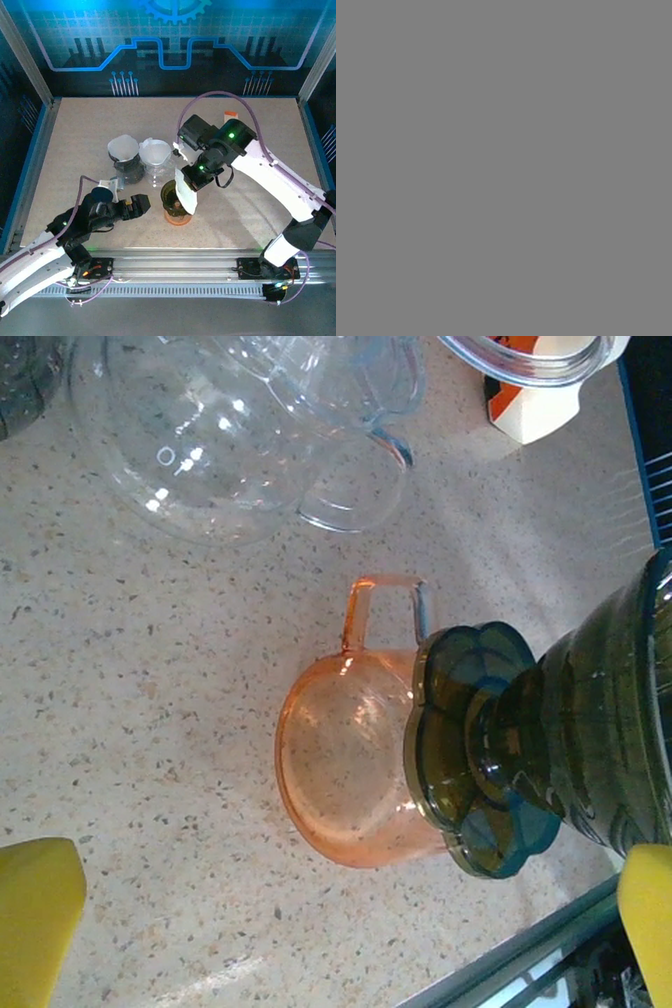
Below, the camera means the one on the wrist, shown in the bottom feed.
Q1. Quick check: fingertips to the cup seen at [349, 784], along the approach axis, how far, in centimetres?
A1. 14.8 cm.

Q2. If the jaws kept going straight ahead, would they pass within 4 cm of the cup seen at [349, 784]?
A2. No.

